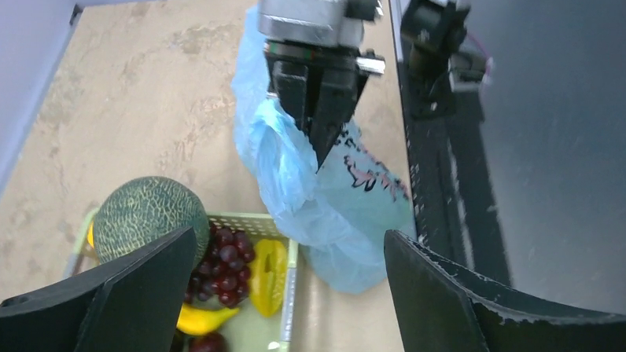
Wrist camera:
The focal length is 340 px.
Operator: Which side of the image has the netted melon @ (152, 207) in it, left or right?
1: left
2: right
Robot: 1
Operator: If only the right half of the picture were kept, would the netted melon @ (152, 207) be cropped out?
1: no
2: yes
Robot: 2
